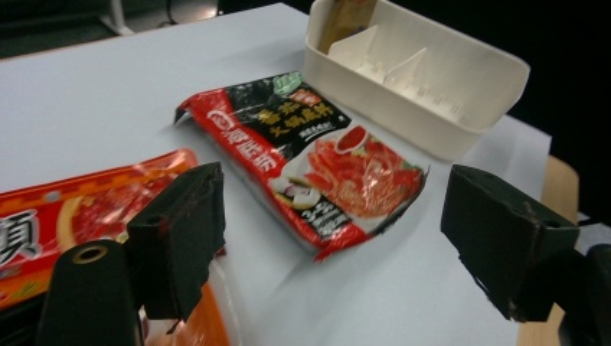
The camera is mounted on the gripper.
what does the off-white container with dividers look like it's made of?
hard plastic
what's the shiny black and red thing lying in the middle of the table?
it's a food packet with chinese writing and a picture of food on it.
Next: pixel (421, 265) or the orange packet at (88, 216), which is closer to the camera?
The orange packet at (88, 216).
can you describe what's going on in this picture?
a gripper with two dark fingers is over a pale table. a shiny black and red food packet lies in the middle, with more red and orange packaging at the left. an off-white tray with dividers sits at the back.
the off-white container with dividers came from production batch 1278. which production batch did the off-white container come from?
it came from batch 1278.
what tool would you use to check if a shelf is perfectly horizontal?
a spirit level
